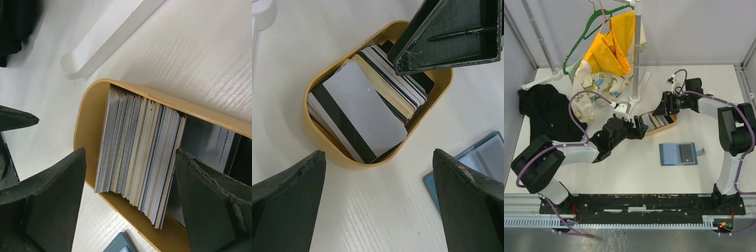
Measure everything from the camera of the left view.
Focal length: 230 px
Input: Would moving the gripper 30 mm in its pointing direction leave it still before the oval wooden tray at (x=84, y=121)?
[1] Yes [2] No
Output: 1
Input: In order to align with the oval wooden tray at (x=84, y=121), should the arm translate left or right?
[1] right [2] left
Output: 2
